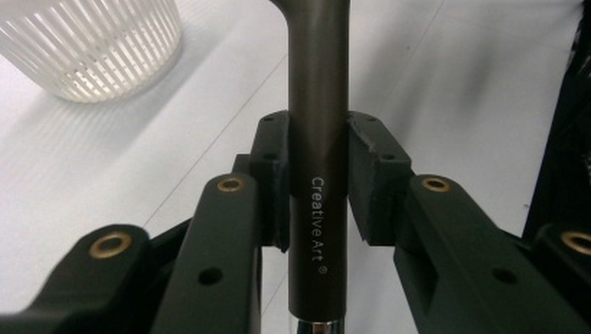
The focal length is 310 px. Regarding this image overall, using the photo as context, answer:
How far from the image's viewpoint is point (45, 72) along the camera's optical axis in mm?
206

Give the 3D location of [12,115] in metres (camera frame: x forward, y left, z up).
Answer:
(0.244, 0.224, 0.040)

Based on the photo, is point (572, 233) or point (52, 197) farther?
point (52, 197)

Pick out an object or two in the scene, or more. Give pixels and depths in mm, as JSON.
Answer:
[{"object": "basket", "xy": [91, 45], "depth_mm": 198}, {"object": "handle", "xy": [319, 140], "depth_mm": 103}]

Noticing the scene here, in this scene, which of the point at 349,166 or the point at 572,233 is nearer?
the point at 572,233

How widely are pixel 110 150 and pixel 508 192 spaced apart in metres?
0.270

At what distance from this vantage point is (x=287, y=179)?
92 millimetres

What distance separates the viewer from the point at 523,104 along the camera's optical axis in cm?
22.6

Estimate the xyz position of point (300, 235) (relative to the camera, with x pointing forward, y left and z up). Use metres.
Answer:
(0.104, -0.002, -0.023)

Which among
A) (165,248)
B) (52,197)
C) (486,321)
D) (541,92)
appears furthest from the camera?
(541,92)

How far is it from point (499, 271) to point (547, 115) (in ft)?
0.735

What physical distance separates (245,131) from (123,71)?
9.9cm

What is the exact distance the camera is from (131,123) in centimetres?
23.4

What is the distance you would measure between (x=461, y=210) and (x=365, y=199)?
1.07 inches

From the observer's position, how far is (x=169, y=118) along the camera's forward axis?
0.770 ft

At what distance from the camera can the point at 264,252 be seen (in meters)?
0.183

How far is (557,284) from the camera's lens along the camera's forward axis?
61 mm

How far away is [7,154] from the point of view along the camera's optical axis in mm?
226
